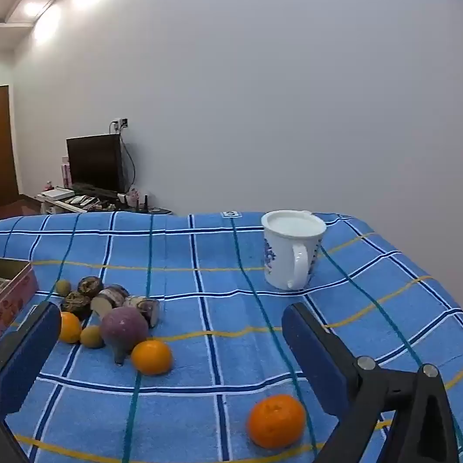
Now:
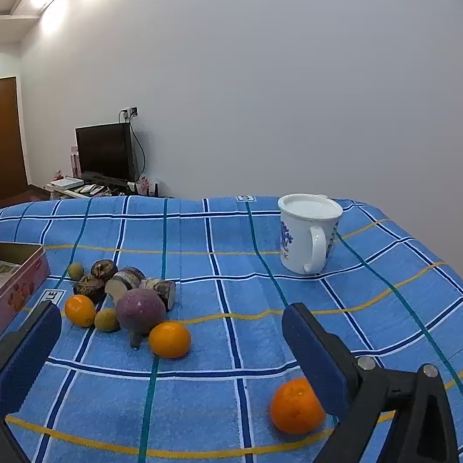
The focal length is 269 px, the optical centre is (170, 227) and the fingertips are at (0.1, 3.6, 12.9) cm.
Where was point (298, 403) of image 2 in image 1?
[275, 419]
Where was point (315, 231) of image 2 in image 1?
[297, 249]
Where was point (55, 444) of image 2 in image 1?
[43, 454]
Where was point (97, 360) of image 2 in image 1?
[82, 376]
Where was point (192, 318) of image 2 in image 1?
[174, 335]
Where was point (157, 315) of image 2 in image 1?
[140, 333]
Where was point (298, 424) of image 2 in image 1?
[275, 439]
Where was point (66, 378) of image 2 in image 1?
[54, 392]
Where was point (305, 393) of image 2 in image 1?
[282, 410]
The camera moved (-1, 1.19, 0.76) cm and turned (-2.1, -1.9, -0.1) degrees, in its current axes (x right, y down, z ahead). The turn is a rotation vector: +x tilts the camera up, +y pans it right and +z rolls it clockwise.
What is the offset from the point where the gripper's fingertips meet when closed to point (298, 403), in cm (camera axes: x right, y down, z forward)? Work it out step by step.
Match in image 1: (275, 419)
Lens distortion: too large to triangulate
Estimated depth ≈ 14.5 cm
Right of the camera ≈ 9.1 cm
Down from the camera ≈ 12.6 cm
Offset = (right, down, depth) − fingertips = (9.1, 12.6, 14.5) − (0.1, 3.6, 12.9) = (9.0, 9.0, 1.6) cm
Between the fingers? no
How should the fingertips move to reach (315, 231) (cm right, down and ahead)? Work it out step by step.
Match in image 1: (297, 249)
Lens distortion: too large to triangulate
Estimated depth ≈ 31.1 cm
Right of the camera ≈ 18.7 cm
Down from the camera ≈ 0.6 cm
Offset = (right, down, depth) − fingertips = (18.7, 0.6, 31.1) − (0.1, 3.6, 12.9) = (18.6, -3.0, 18.2) cm
Between the fingers? no
